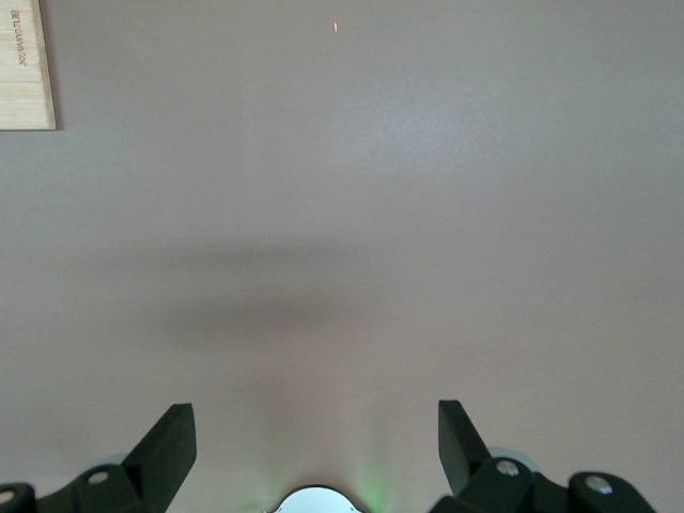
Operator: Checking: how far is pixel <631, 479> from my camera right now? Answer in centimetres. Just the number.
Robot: 70
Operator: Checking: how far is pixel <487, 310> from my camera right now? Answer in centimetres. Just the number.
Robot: 65
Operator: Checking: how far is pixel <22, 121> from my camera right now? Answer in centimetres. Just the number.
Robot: 59
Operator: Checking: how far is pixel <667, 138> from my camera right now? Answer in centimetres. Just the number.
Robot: 59
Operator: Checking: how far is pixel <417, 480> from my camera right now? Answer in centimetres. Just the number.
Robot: 71
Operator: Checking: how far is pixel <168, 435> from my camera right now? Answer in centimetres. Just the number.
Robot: 13
